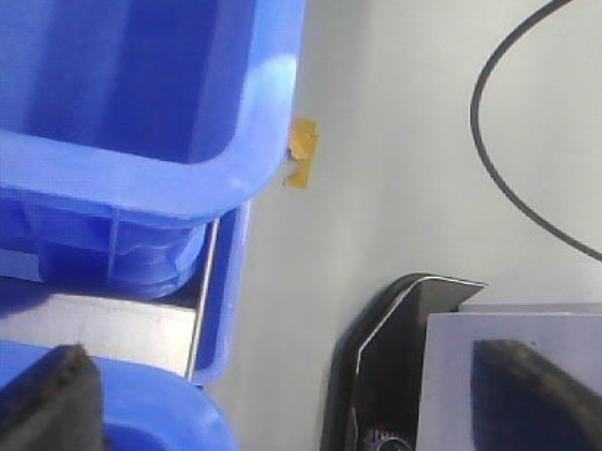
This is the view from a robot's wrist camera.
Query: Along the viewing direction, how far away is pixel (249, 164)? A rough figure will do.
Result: I'd estimate 198 mm.
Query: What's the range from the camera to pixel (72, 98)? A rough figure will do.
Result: Depth: 357 mm.
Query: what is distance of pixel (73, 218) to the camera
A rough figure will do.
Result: I'd say 234 mm.
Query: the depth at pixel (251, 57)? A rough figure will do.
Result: Pixel (251, 57) sits about 208 mm away.
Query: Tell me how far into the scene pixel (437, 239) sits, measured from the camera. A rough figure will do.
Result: Around 1191 mm.
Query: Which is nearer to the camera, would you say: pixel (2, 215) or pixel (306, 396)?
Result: Going with pixel (2, 215).
